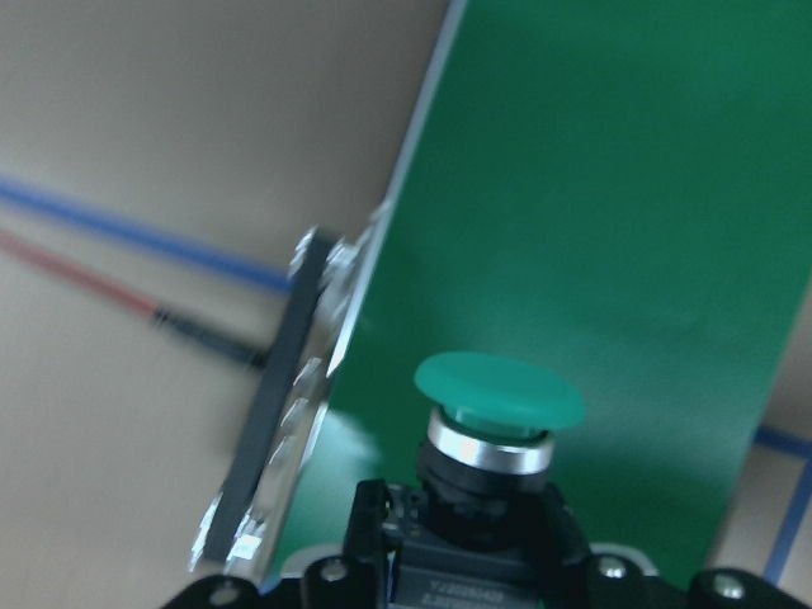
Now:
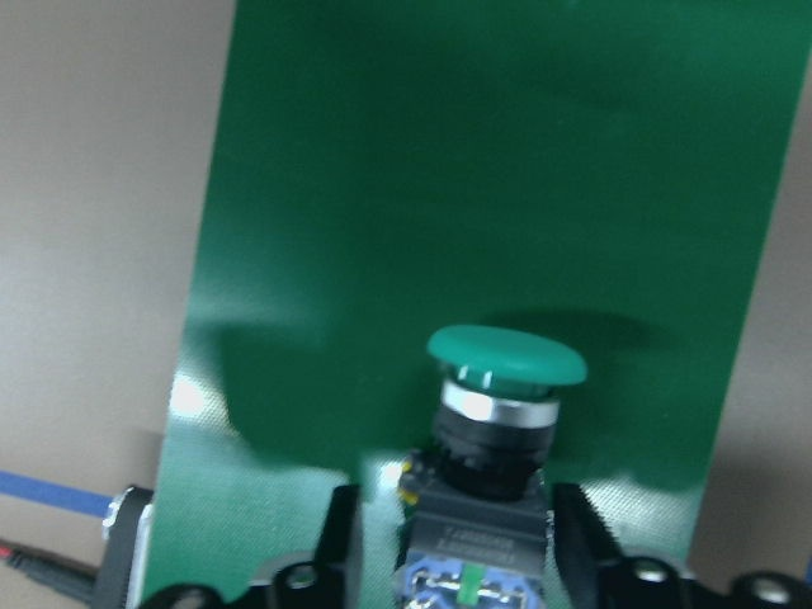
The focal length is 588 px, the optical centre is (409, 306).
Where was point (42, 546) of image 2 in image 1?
[188, 306]
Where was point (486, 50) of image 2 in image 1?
out of view
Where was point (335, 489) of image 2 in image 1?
on the gripper
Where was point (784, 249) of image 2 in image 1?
out of view
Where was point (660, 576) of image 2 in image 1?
on the gripper
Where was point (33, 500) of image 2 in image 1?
[185, 261]
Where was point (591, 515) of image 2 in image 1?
on the gripper
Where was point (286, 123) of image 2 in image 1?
out of view
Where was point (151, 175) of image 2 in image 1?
out of view
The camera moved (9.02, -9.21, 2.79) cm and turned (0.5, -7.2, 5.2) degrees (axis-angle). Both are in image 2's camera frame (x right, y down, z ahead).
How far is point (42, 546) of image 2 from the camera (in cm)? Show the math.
In image 1: (188, 306)
Lens distortion: small
Corrected for the turn = (188, 306) rotated by (-0.5, 7.2, -5.2) degrees = (270, 327)
Shift in x = 270 - 42 = 228 px
Pixels from centre = 270 - 409 = -139 px
Depth = (focal length · move right - pixels from centre · move ahead) / shift = (588 · 9.02 - (-139) · 2.79) / 228 = (5303.76 - (-387.81)) / 228 = 5691.57 / 228 = 25.0 cm
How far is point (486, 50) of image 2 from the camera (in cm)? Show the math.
In image 1: out of view, so can't triangulate
Depth ≈ 14.9 cm
